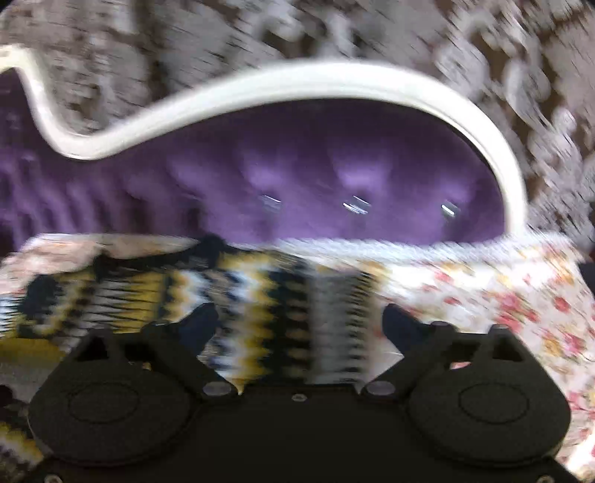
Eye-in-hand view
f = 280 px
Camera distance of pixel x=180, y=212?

12.1 in

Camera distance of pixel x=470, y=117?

8.7 in

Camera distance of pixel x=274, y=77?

9.8 in

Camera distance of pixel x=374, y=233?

10.5 in

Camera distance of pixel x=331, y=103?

9.4 in

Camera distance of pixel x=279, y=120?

9.8 in

